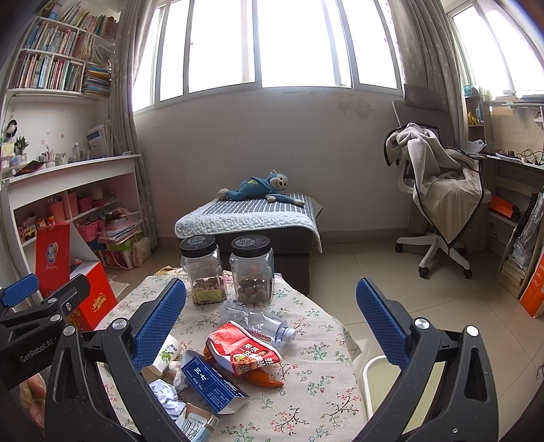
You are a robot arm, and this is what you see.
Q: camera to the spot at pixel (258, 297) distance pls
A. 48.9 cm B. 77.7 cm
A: A
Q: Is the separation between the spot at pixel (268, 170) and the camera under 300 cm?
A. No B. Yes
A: B
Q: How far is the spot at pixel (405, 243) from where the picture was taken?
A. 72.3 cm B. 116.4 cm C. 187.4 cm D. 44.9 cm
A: B
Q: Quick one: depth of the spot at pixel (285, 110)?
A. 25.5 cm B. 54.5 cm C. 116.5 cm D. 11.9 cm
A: C
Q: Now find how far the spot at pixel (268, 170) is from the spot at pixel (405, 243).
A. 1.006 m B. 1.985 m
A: A
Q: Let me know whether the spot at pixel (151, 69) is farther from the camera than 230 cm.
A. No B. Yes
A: A
